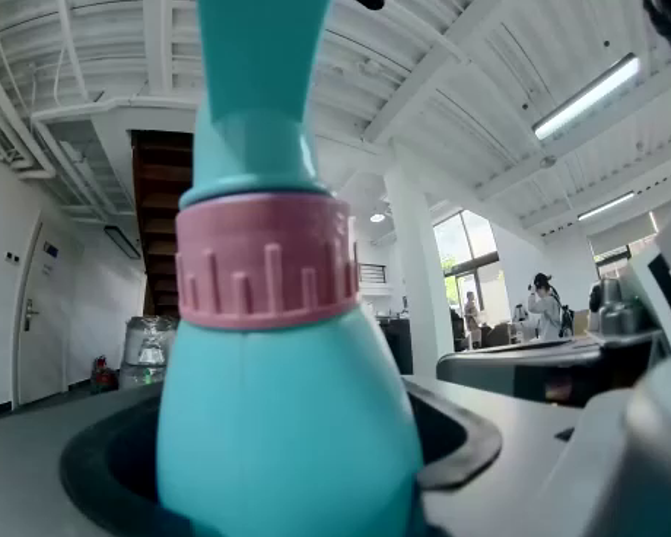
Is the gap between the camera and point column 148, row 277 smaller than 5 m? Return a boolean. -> True
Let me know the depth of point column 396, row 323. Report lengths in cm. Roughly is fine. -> Approx. 194 cm.
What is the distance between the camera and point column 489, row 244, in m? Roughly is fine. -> Approx. 5.65 m.
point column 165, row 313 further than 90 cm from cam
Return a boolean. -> True
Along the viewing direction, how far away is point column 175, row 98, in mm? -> Approx. 986 mm.
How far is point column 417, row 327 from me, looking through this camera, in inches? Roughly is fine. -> Approx. 64 in.
